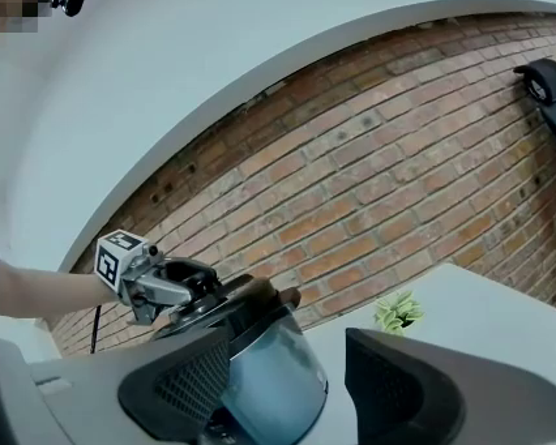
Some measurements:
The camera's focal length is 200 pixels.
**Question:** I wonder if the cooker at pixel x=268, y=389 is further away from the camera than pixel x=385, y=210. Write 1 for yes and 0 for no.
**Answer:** 0

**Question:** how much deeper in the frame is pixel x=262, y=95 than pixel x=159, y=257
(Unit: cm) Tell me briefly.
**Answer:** Pixel x=262, y=95 is 23.9 centimetres farther back.

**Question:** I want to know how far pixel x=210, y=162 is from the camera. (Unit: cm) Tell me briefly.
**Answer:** Close to 60.9 centimetres.

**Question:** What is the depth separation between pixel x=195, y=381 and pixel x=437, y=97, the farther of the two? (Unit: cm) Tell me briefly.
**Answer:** Close to 37.9 centimetres.

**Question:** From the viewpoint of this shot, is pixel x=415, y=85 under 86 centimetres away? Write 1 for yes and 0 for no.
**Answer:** 1

